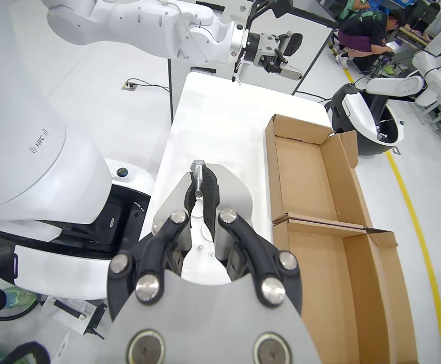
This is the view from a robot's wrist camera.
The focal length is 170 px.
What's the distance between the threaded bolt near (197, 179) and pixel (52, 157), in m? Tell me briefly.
The segment joining the threaded bolt near (197, 179) and pixel (52, 157) has a length of 0.263 m.

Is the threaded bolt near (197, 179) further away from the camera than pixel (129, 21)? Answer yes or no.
No

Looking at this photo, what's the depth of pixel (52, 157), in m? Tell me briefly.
The depth of pixel (52, 157) is 0.246 m.

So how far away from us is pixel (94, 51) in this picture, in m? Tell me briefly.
Along the camera's viewing axis, pixel (94, 51) is 1.637 m out.

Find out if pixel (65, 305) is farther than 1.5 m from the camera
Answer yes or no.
No

